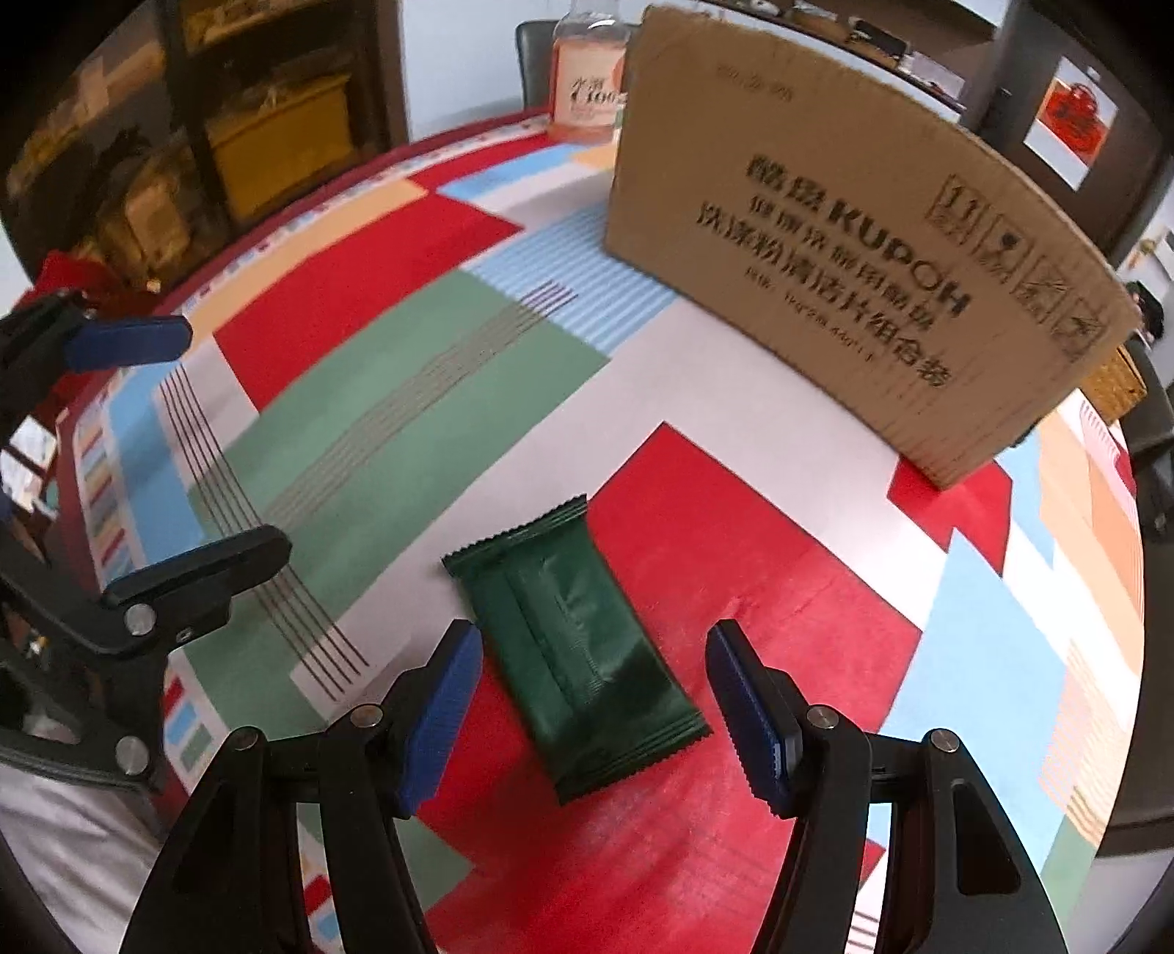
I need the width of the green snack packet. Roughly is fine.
5 cm.
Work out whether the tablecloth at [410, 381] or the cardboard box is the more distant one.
The tablecloth.
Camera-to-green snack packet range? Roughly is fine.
14 cm.
